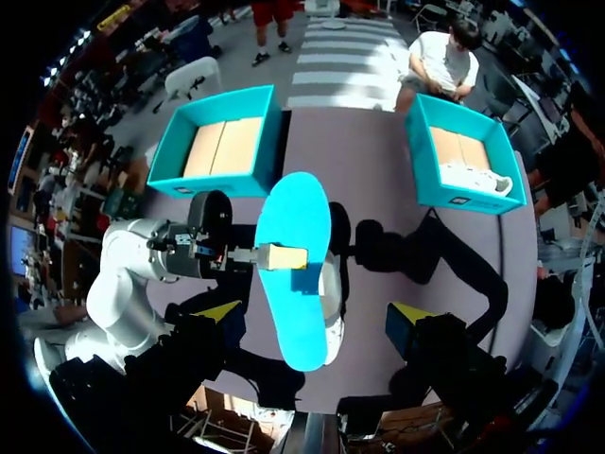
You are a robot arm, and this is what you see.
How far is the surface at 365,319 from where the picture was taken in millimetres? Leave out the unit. 463
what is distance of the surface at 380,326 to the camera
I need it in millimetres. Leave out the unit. 456
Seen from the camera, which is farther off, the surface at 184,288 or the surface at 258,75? surface at 258,75
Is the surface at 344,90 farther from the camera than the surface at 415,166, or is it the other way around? surface at 344,90
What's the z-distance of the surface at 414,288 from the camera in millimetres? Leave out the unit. 466
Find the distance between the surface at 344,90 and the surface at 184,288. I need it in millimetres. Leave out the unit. 1917
